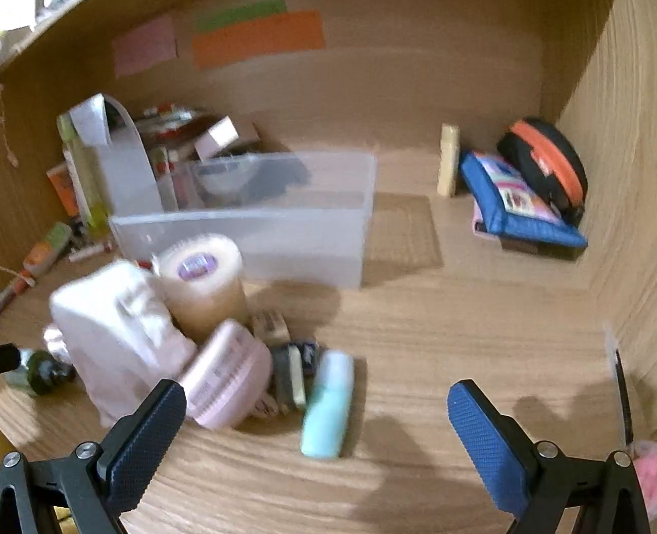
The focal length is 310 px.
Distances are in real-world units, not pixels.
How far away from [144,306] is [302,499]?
13.6 cm

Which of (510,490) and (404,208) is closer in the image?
(510,490)

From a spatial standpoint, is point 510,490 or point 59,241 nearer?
point 510,490

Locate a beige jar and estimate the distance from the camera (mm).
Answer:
[203,283], 188 mm

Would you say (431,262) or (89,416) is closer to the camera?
(89,416)

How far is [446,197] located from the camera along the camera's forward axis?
411 mm

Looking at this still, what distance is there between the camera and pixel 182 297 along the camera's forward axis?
180 millimetres

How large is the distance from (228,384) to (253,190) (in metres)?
0.302

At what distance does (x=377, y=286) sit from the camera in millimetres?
269

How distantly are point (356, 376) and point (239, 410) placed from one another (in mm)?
83

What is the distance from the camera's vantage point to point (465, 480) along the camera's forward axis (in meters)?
0.130

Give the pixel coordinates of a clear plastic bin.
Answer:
[271, 223]

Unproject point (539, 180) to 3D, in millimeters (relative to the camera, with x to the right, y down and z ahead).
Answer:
(220, -96, 264)

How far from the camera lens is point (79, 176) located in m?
0.351

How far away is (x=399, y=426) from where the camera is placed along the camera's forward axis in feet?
0.536

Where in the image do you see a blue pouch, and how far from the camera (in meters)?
(518, 202), 0.270 meters

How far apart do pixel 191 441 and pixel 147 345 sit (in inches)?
2.64

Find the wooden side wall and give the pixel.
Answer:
(650, 212)

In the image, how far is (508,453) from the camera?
61mm

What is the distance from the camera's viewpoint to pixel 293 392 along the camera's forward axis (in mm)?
174

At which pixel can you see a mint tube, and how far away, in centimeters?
[329,404], 16.4 centimeters

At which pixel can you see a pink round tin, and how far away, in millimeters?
(225, 374), 142 millimeters

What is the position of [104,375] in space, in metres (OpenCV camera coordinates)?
(-0.144, 0.066, 0.154)
